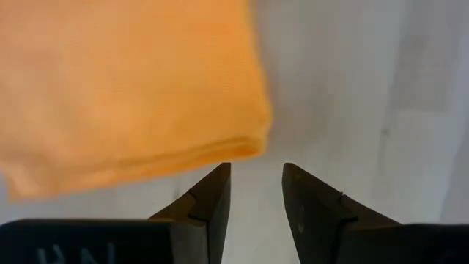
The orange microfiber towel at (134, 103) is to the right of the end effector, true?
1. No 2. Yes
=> 1.
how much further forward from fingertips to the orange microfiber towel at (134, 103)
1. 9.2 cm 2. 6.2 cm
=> 2.
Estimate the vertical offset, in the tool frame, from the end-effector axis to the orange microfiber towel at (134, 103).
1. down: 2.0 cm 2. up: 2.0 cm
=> 2.
